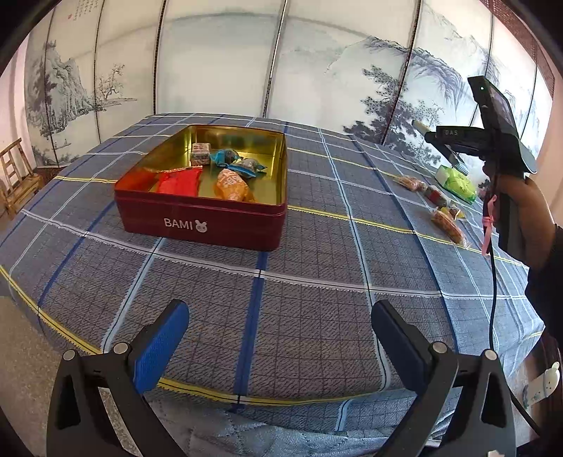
> Does pixel (229, 78) appear closer to the camera than pixel (321, 163) in this picture? Return a boolean.
False
> Which one is more in the foreground, pixel (271, 274) or pixel (158, 306)?
Pixel (158, 306).
> Could you tell me how far apart pixel (109, 259) and pixel (321, 163) really are (mm)?
About 376 mm.
> Pixel (154, 368) — depth (mm)?
About 61 mm.
> Say the depth of pixel (274, 112). Give it in mm.
About 746 mm.
